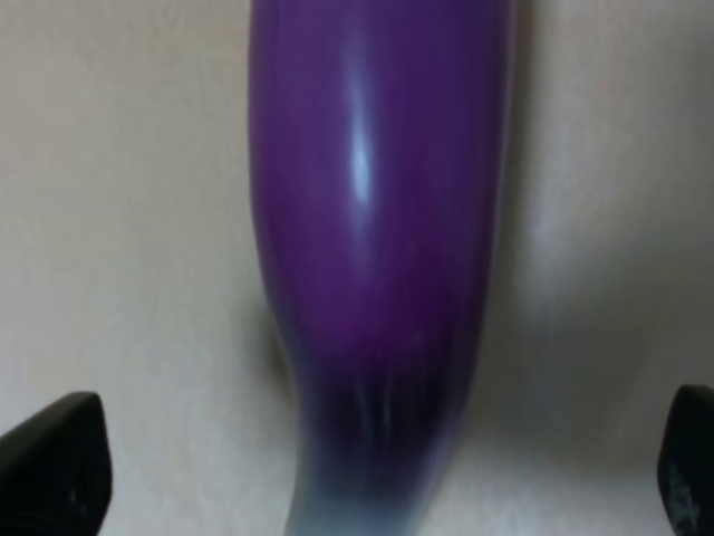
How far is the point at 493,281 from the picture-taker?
0.568 ft

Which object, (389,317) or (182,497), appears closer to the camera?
(389,317)

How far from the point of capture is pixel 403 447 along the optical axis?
0.135 metres

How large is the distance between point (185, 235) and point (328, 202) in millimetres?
70

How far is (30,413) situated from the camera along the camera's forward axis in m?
0.187

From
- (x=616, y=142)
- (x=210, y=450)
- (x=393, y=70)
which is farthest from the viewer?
(x=210, y=450)

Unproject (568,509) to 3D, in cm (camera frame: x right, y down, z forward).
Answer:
(5.8, 6.7, 18.8)

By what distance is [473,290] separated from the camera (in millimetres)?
126

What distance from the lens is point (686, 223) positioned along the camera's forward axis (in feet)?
0.553

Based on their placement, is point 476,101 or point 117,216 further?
point 117,216

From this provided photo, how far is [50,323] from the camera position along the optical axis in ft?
0.593

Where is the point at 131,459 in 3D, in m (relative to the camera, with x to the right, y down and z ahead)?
(-0.062, 0.054, 0.190)

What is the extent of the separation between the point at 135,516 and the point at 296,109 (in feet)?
0.447

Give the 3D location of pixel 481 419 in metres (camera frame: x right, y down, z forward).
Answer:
(0.034, 0.041, 0.182)

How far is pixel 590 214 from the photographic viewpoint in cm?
16.8

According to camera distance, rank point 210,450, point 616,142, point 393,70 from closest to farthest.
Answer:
1. point 393,70
2. point 616,142
3. point 210,450

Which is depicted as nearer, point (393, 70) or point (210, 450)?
point (393, 70)

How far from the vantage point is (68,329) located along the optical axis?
0.594 feet

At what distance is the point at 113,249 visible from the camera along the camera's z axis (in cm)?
17.5

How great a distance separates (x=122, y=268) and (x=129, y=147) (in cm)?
3.1

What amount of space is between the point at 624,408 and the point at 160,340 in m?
0.124

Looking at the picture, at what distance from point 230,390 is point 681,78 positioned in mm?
136

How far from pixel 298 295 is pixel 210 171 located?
0.059m
